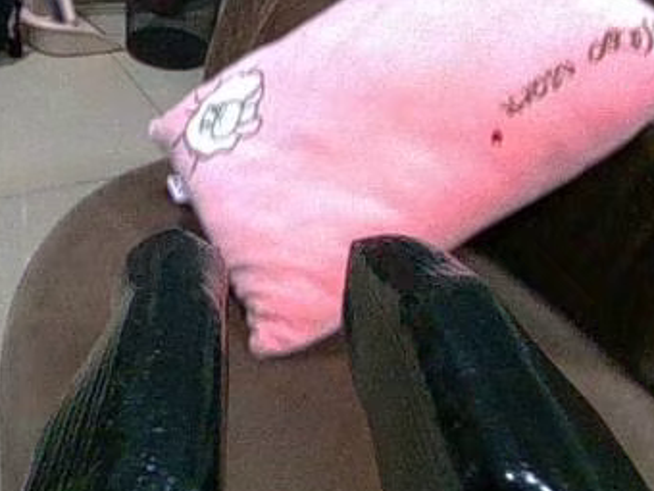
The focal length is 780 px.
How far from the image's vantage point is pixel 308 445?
521mm

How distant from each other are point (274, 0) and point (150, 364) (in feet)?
2.274

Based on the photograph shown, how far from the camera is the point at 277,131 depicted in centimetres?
59.0

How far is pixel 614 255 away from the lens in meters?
0.690

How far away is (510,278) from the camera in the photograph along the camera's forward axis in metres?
0.758

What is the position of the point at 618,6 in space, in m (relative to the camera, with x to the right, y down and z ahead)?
(0.204, -0.169, 0.572)

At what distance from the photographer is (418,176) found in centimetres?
56.2

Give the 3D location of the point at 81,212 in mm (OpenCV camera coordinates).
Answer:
(-228, -30, 705)

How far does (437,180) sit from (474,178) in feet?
0.085

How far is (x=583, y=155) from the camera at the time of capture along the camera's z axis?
1.888ft

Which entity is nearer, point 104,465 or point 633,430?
point 104,465

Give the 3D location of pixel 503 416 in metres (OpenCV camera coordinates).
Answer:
(0.014, 0.014, 0.065)

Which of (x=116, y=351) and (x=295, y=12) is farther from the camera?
(x=295, y=12)

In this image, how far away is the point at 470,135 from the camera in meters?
0.560

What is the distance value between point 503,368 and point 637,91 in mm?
538

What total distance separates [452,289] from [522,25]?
53.0 centimetres

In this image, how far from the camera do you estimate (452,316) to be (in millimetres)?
74

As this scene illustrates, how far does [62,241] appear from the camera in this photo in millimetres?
667

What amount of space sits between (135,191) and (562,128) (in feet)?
1.243

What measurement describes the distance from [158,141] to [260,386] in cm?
24.7
